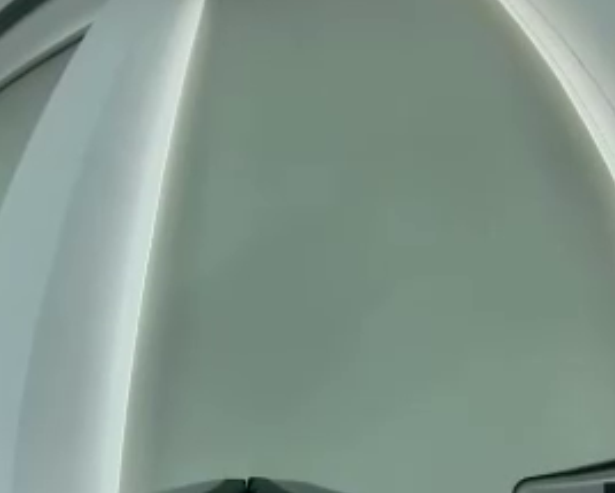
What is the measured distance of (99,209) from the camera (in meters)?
0.509

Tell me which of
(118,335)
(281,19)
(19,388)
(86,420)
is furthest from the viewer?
(281,19)

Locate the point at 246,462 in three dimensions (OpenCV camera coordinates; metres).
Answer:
(-0.071, 0.273, 0.381)

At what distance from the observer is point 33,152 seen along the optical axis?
21.29 inches

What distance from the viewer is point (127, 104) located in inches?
24.48

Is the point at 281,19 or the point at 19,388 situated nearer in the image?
the point at 19,388

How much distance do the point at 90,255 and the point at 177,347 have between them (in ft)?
0.657

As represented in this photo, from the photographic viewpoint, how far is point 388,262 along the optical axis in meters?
0.483

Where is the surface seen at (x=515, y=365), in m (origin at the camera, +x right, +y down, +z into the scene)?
(0.258, 0.135, 0.388)

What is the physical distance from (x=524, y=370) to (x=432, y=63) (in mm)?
587

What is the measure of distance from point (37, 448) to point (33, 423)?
35 millimetres

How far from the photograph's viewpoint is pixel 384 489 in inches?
13.45

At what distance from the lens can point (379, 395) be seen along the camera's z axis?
0.398m

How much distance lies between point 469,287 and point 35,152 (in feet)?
2.491

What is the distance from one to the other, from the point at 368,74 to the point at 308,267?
0.435 metres

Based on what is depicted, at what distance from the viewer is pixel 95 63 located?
669mm

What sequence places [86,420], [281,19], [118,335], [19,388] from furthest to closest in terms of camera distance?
[281,19]
[118,335]
[86,420]
[19,388]

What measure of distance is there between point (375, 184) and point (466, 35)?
46.9cm

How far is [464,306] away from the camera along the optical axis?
17.17 inches

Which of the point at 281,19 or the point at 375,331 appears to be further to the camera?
the point at 281,19

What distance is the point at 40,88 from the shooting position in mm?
1175

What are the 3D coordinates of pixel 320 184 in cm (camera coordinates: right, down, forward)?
(2.1, -10.0, 57.2)

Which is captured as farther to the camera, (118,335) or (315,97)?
(315,97)
